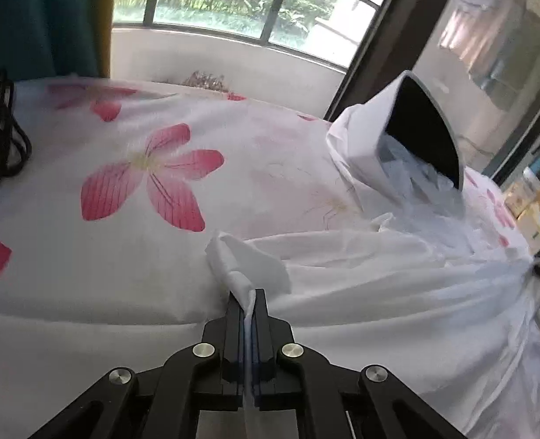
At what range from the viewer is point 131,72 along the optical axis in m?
1.269

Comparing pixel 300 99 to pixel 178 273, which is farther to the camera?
pixel 300 99

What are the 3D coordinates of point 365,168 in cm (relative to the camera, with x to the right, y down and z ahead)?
(8.4, -4.4, 22.6)

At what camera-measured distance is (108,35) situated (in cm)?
16.8

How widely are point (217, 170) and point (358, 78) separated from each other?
0.324 metres

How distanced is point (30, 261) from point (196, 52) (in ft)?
5.279

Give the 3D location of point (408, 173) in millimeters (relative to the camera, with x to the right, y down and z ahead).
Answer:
(147, -49, 257)

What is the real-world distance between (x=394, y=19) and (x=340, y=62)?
1.801 m

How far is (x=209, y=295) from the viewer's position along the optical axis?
128mm

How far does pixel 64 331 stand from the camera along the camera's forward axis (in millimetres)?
86

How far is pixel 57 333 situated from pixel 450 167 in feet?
1.431

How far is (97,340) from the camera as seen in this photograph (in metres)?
0.091

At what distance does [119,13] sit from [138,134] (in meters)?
1.627

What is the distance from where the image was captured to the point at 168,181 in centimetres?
16.4

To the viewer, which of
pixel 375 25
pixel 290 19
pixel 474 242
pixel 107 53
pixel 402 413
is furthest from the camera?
pixel 290 19

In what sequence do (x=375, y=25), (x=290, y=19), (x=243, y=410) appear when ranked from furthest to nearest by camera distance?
(x=290, y=19) > (x=375, y=25) > (x=243, y=410)

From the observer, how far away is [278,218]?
0.592 ft

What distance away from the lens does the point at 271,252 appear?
156 mm

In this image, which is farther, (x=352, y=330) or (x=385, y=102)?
(x=385, y=102)

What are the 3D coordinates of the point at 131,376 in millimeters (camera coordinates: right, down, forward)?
(-41, 47, 64)

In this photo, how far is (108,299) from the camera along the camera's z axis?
0.343ft

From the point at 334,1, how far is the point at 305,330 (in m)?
2.025

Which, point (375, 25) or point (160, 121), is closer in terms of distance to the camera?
point (160, 121)
